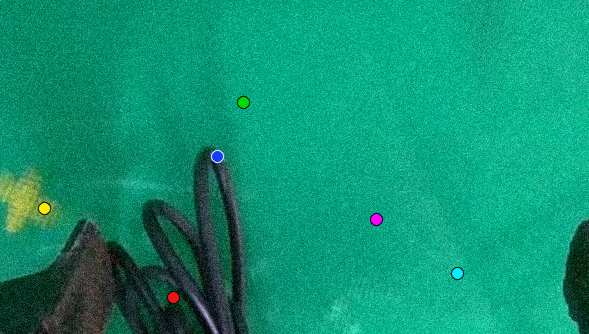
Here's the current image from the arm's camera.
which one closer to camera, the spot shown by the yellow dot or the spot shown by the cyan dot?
The spot shown by the yellow dot
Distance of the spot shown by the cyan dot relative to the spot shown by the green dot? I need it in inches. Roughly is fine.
Approx. 3 inches
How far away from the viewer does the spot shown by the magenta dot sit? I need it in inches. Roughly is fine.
Approx. 7 inches
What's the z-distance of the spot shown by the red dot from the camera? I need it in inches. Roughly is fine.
Approx. 6 inches
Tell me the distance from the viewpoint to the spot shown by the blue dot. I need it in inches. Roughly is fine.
Approx. 7 inches
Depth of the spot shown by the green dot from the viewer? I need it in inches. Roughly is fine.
Approx. 7 inches
